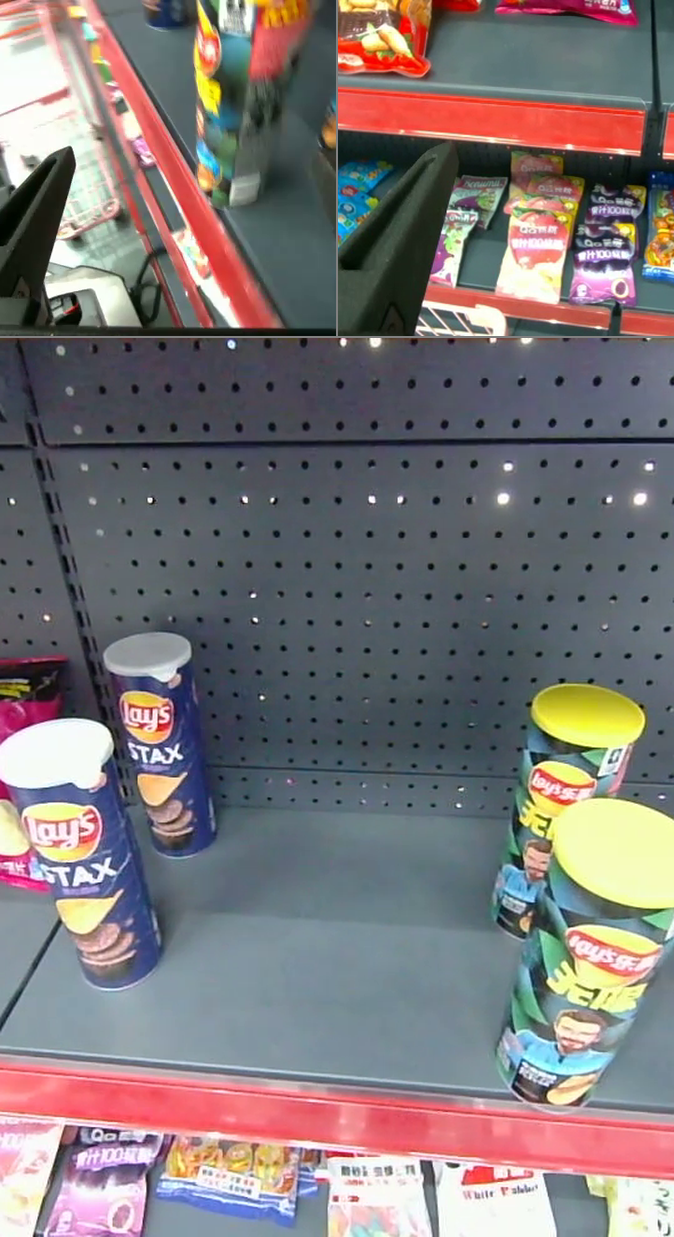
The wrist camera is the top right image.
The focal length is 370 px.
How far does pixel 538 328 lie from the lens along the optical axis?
72.0cm

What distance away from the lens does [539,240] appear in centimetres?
67.1

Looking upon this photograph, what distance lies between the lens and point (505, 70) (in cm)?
37.3

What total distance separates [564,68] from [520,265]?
400 millimetres

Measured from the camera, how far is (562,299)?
0.627m

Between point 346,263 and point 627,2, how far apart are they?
43.2 cm

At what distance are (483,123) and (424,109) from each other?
0.060 meters

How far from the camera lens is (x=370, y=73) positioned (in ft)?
1.321

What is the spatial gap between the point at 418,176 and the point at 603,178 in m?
0.685

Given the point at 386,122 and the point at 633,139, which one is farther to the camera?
the point at 386,122

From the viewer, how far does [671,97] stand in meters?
0.318

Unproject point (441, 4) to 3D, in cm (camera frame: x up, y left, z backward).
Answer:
(20.6, 7.8, -49.7)

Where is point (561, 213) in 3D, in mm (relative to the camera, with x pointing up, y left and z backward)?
(-84, -104, -693)

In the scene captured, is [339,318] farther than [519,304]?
No

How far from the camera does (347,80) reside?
400 millimetres

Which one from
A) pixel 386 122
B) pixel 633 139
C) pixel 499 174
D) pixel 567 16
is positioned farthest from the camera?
pixel 499 174

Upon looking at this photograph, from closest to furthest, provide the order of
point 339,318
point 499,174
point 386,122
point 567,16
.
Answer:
point 339,318 → point 386,122 → point 567,16 → point 499,174

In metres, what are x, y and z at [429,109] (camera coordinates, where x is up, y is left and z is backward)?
(0.055, 0.069, -0.372)

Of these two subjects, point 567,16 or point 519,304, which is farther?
point 519,304

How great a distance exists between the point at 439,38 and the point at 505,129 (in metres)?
0.159

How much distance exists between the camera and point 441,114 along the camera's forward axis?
36.9 cm

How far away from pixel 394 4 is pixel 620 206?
505 mm

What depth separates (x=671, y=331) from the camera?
1.943 ft
